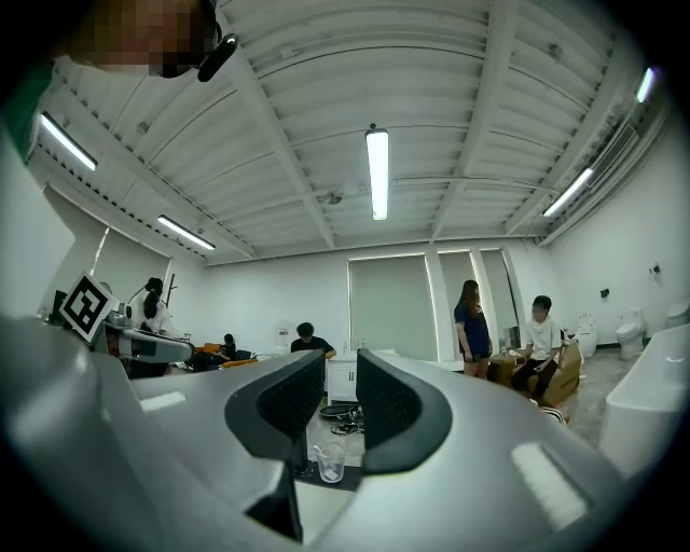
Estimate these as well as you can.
line length the surface at <433, 316> to the surface at <286, 329>: 2.69 meters.
direct distance the surface at <437, 307>–the surface at <293, 128>: 3.21 meters.
the surface at <433, 316> depth value: 2.64 meters.
further back: the surface at <286, 329> or the surface at <293, 128>: The surface at <286, 329>.
